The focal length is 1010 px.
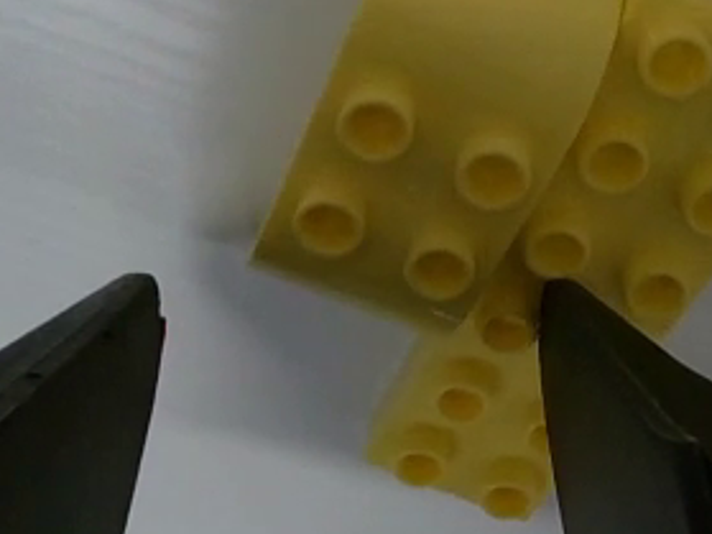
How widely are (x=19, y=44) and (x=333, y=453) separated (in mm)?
90

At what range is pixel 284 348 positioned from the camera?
0.173 metres

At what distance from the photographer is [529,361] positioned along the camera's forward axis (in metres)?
0.152

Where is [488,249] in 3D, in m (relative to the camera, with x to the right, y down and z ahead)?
(0.018, -0.002, 0.133)

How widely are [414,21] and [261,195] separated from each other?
0.157 ft

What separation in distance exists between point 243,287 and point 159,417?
0.036m

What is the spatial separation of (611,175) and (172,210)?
0.069 m

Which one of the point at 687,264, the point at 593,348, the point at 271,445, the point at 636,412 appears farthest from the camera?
the point at 271,445

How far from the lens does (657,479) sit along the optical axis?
0.086 metres

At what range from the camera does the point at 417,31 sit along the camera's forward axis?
11.7 cm

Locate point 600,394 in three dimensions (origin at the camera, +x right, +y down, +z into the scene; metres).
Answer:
(0.026, 0.014, 0.108)

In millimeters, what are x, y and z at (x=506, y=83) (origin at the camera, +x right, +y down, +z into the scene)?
(18, -22, 120)

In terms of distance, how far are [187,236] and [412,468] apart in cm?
5.4

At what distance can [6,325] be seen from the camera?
17.8cm

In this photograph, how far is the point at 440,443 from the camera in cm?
16.5

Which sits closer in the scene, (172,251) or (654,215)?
(654,215)

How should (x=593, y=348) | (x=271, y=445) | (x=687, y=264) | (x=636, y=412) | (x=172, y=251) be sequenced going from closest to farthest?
(x=636, y=412) → (x=593, y=348) → (x=687, y=264) → (x=172, y=251) → (x=271, y=445)

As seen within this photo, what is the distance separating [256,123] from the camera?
148mm

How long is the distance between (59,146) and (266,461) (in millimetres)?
71

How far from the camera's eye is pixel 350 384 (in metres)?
0.176

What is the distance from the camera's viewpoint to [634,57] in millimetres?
121

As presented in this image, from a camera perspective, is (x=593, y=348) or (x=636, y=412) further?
(x=593, y=348)

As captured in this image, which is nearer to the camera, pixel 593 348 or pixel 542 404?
pixel 593 348
